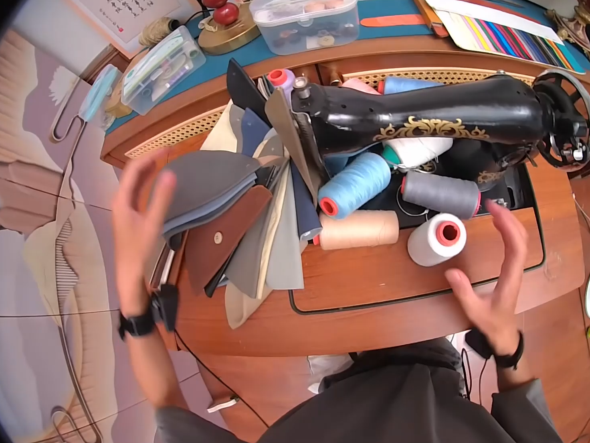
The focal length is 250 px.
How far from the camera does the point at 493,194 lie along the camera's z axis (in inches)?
15.03

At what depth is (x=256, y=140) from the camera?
14.04 inches

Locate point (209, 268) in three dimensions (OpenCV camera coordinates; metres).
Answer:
(-0.133, 0.070, 0.361)

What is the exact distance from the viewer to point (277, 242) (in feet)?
1.016

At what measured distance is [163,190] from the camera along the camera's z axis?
0.719 feet

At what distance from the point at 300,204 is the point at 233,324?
210 millimetres

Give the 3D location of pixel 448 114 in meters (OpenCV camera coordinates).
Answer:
(0.133, -0.099, 0.173)

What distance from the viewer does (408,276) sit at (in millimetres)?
306

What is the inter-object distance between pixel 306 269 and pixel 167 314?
20.7cm

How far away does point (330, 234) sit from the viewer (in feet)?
0.992

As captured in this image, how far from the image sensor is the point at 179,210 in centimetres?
36.1

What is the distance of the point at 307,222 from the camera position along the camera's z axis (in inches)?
11.63

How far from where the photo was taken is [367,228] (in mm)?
292

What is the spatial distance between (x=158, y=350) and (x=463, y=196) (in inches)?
18.02

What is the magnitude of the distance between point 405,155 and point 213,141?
1.031ft

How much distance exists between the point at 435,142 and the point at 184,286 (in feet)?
1.485

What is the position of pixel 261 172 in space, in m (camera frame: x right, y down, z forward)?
(-0.049, -0.070, 0.347)

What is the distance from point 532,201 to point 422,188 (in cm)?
22.9
